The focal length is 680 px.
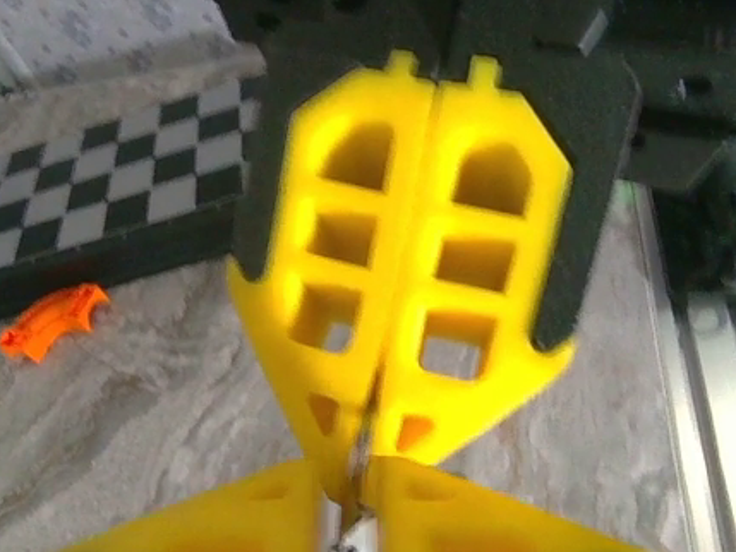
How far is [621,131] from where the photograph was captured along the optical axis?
0.291ft

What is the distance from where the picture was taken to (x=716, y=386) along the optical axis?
1.241 ft

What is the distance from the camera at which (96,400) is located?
47.2 cm

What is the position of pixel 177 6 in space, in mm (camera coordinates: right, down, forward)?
(-223, -316, 762)

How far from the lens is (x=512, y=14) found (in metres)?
0.090

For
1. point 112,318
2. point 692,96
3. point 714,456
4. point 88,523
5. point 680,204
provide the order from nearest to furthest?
1. point 692,96
2. point 714,456
3. point 88,523
4. point 680,204
5. point 112,318

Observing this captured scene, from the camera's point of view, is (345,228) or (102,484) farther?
(102,484)

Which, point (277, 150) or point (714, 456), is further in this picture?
point (714, 456)

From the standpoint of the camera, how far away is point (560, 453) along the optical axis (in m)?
0.376

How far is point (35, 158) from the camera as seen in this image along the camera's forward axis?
61.6 centimetres

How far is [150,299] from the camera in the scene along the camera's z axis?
52.1 centimetres

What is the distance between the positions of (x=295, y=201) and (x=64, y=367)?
18.32 inches

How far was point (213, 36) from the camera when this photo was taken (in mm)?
795

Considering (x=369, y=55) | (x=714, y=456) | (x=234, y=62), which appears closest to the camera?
(x=369, y=55)

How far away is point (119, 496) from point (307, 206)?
387 mm

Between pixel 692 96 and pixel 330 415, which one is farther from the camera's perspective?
pixel 692 96

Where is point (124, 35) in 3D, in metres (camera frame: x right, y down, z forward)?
(-0.301, -0.298, 0.802)

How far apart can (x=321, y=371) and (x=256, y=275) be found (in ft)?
0.055

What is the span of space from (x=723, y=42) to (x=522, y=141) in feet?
0.161

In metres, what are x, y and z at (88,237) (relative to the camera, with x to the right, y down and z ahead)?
(-0.222, -0.031, 0.522)

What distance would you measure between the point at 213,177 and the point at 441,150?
463 millimetres

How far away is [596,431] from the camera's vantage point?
0.378 metres

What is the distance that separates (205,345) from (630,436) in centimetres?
28.2
